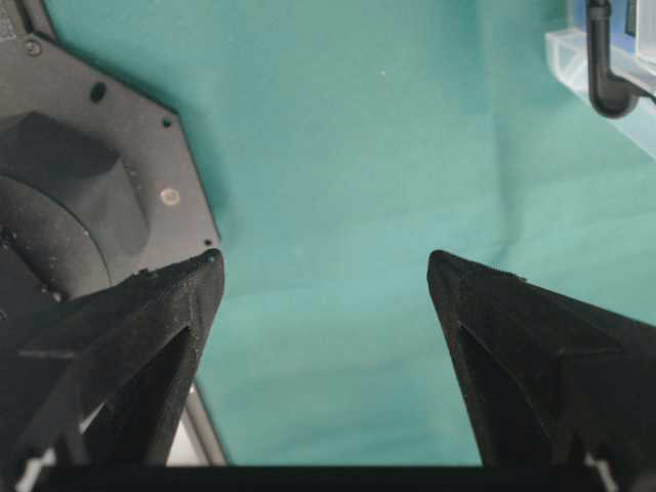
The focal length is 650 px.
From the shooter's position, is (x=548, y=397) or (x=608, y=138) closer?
(x=548, y=397)

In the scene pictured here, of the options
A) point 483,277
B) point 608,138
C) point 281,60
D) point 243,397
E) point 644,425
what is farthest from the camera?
point 243,397

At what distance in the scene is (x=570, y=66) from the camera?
1.181ft

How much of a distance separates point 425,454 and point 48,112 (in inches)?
15.49

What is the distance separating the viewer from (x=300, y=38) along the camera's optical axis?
37.1 centimetres

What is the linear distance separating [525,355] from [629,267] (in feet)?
1.319

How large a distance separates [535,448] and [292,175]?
309mm

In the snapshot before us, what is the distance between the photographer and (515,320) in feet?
0.358

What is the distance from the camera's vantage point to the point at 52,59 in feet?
1.173

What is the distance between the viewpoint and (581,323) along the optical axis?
10.6 cm

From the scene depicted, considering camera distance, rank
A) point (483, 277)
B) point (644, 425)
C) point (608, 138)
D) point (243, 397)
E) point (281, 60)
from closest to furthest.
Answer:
1. point (644, 425)
2. point (483, 277)
3. point (281, 60)
4. point (608, 138)
5. point (243, 397)

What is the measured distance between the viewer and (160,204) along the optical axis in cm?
40.2

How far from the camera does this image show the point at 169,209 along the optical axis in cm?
40.5

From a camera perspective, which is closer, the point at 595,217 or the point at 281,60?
the point at 281,60

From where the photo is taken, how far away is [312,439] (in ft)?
1.749

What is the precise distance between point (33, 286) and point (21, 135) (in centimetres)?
9.5

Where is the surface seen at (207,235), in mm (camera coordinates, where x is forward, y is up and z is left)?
(416, 4, 70)

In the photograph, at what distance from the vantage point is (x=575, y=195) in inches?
16.93

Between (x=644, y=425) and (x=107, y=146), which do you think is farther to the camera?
(x=107, y=146)

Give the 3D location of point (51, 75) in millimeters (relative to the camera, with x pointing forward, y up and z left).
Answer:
(361, 93, 148)

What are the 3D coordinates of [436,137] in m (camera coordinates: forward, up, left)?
(0.405, 0.065, -0.074)

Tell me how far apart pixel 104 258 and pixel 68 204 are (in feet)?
0.125

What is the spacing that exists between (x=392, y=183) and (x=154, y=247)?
0.157 meters
